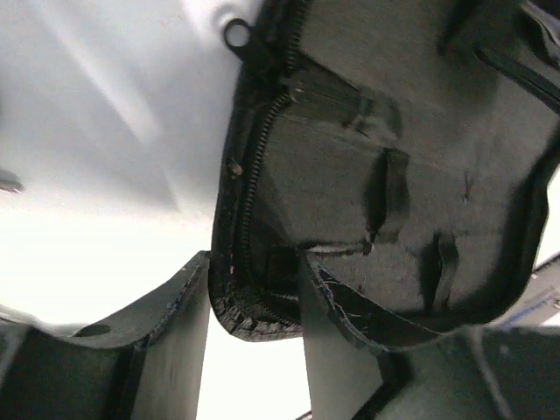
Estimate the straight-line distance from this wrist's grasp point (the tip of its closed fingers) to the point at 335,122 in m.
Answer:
0.064

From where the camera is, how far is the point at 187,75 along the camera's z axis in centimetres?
12.6

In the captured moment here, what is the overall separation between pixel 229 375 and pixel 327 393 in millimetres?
167

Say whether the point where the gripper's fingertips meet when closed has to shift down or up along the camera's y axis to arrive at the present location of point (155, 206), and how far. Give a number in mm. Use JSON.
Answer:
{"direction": "up", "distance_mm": 21}

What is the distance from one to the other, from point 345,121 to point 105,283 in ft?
0.402

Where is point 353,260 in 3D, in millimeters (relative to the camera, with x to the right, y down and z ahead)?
(36, 25, 188)

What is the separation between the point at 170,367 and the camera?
0.076 metres

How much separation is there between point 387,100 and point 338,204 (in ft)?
0.161

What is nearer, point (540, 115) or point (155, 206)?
point (155, 206)

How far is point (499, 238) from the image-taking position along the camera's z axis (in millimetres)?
245

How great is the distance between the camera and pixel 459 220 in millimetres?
220

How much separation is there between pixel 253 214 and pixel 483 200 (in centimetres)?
14.9

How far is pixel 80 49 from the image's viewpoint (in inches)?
4.26

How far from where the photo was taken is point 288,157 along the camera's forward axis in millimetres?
151

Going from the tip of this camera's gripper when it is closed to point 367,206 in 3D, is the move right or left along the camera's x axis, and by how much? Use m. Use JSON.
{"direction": "right", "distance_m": 0.051}

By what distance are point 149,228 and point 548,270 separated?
1.199 ft

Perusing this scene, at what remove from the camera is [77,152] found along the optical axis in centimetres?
12.4

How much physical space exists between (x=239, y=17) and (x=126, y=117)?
5.0 centimetres

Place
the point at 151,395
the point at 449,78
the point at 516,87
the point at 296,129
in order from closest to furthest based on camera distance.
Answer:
1. the point at 151,395
2. the point at 296,129
3. the point at 449,78
4. the point at 516,87

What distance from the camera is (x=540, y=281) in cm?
36.0

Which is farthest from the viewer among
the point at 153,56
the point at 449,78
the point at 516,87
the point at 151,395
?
the point at 516,87

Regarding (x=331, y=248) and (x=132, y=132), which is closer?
(x=132, y=132)

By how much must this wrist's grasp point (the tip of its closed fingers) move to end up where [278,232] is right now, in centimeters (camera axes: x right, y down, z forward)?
(0.9, -1.0, 1.1)

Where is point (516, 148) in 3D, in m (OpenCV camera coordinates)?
(0.135, -0.035, 0.221)

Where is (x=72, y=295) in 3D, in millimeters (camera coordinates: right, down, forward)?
(-88, 36, 154)

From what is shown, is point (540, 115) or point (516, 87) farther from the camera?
point (540, 115)

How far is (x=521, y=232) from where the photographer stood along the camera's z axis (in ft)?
0.831
